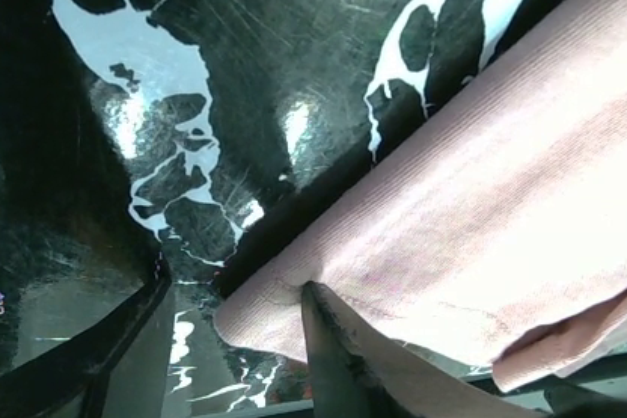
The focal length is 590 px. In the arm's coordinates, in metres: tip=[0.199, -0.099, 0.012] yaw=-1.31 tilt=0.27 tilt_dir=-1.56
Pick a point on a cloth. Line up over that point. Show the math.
Cloth: pixel (538, 227)
Going straight down, the gripper lands at: (229, 273)
Gap right in the picture ≈ 0.079 m
Gap up in the picture ≈ 0.009 m
Picture right, in the arm's axes = (cos(yaw), sin(yaw)) = (cos(-1.31), sin(-1.31)) = (0.258, -0.966)
Picture up, in the arm's axes = (-sin(yaw), cos(yaw)) = (0.966, 0.258)
Move = gap right × picture right + gap up × picture up = 0.079 × (0.258, -0.966) + 0.009 × (0.966, 0.258) = (0.029, -0.074) m
Target = tip + move = (0.199, -0.099) + (0.029, -0.074) = (0.228, -0.173) m
Length of the move = √(0.029² + (-0.074)²) = 0.079 m
Lined up already (within 0.02 m)? 0.079 ≥ 0.02, so no
